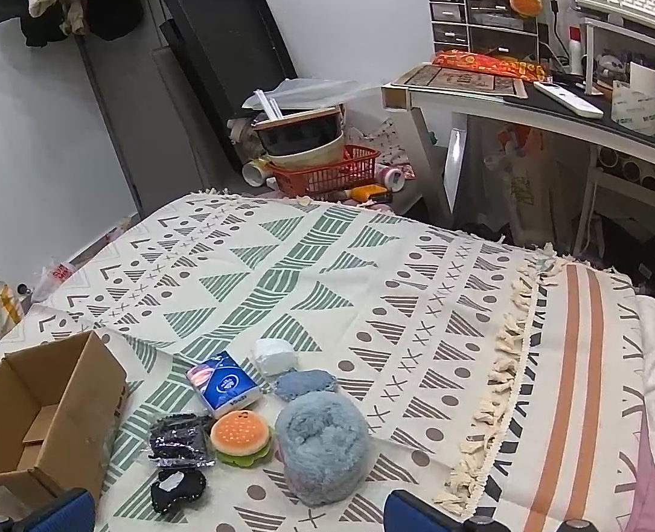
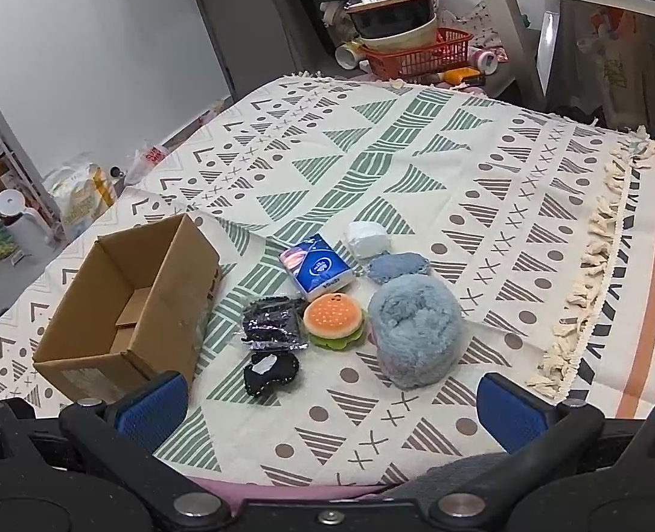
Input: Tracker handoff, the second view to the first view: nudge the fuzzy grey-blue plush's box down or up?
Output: Down.
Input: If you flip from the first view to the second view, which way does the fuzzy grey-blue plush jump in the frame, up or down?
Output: Up.
